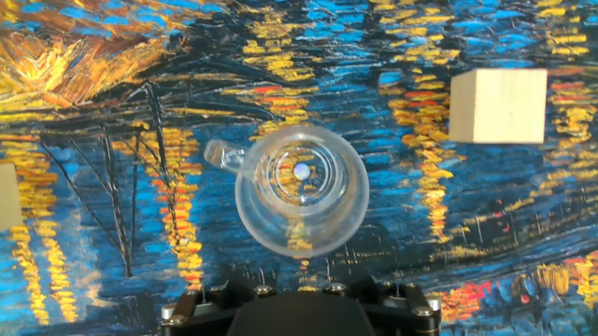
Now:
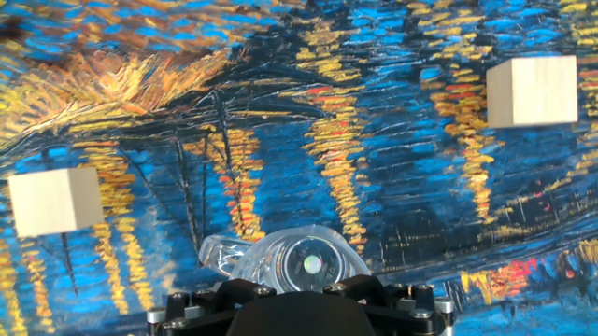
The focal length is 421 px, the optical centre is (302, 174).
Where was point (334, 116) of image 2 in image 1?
[283, 119]
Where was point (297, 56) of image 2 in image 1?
[244, 50]
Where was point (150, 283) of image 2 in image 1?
[74, 292]
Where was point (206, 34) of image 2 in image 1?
[140, 18]
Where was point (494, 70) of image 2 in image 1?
[459, 78]
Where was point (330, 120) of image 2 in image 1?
[278, 124]
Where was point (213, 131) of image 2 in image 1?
[146, 129]
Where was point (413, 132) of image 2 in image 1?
[368, 141]
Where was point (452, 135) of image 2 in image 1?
[410, 147]
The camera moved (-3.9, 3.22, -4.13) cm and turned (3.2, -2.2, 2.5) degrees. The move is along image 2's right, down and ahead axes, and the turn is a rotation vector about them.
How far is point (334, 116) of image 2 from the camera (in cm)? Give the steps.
Match in image 1: (283, 119)
Lens distortion: small
With the camera's turn undone = (283, 119) rotated by (-3.2, 2.2, -2.5) degrees = (297, 143)
Disparity in x = 297 - 334 = -37 px
Pixels from centre = 297 - 302 = -5 px
Depth = (focal length · move right - pixels from centre · move ahead) / disparity = (421 · (-3.9) - (-5) · (-4.13)) / (-37) = (-1641.9 - 20.65) / (-37) = -1662.55 / (-37) = 44.9 cm
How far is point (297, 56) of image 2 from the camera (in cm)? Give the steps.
Match in image 1: (244, 50)
Lens distortion: small
With the camera's turn undone = (244, 50) rotated by (-3.2, 2.2, -2.5) degrees = (256, 78)
Disparity in x = 256 - 297 = -41 px
Pixels from centre = 256 - 302 = -46 px
Depth = (focal length · move right - pixels from centre · move ahead) / disparity = (421 · (-3.9) - (-46) · (-4.13)) / (-41) = (-1641.9 - 189.98) / (-41) = -1831.88 / (-41) = 44.7 cm
